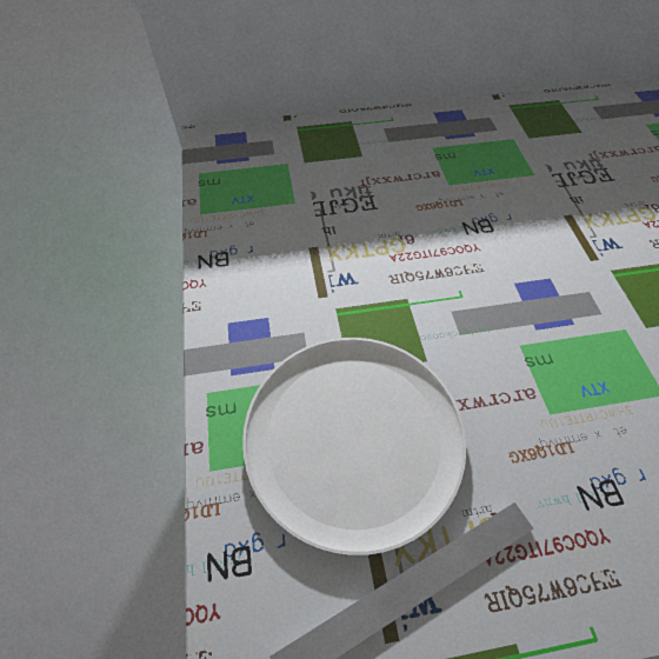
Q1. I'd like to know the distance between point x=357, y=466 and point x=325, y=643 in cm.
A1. 14.8

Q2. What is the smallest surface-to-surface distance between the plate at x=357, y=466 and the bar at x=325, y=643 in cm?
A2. 1.8

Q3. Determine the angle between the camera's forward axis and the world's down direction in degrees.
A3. 32

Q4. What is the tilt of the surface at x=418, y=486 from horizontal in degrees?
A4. 0

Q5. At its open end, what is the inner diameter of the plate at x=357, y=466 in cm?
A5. 21.6

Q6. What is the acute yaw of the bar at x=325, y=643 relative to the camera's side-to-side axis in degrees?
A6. 28

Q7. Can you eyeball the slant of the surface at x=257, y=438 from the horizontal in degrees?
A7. 21

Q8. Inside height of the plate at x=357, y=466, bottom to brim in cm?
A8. 1.3

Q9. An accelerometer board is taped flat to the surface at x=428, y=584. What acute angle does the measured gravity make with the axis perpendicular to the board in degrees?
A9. 0

